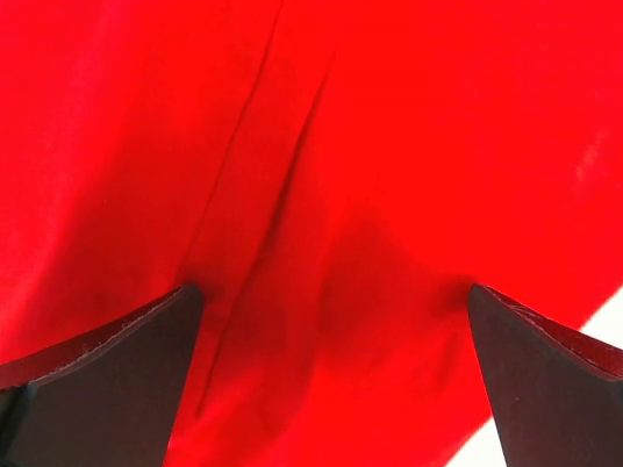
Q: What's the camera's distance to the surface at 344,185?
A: 0.137 m
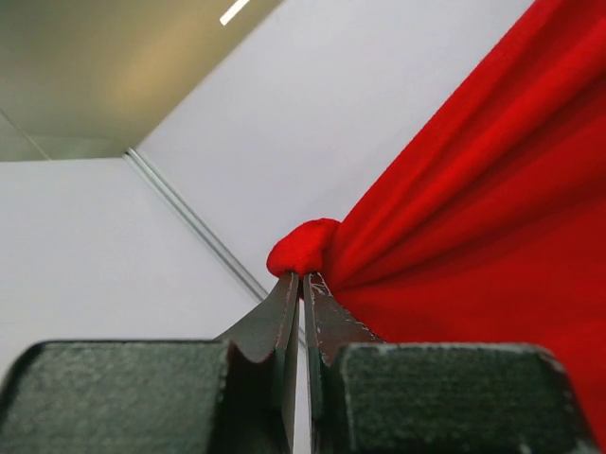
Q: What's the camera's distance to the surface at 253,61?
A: 0.812 m
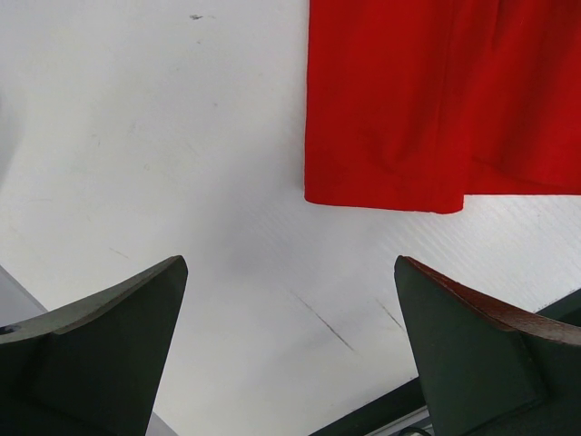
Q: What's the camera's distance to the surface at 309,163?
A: 0.216 m
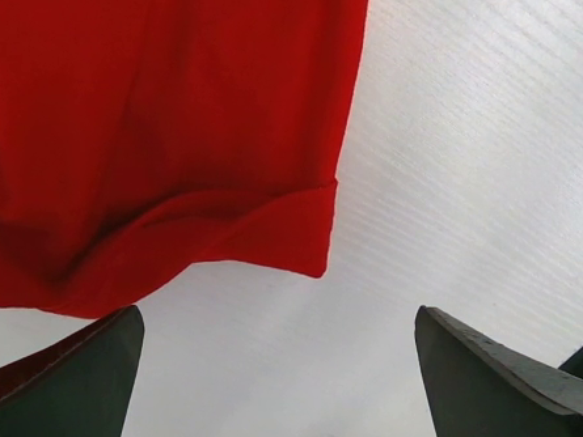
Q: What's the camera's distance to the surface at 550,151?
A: 0.197 m
